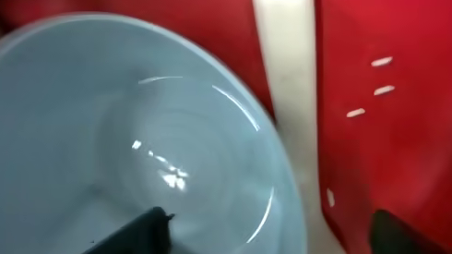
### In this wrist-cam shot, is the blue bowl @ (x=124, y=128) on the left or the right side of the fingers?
That's left.

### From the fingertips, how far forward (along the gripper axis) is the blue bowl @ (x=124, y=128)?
0.040m or so.

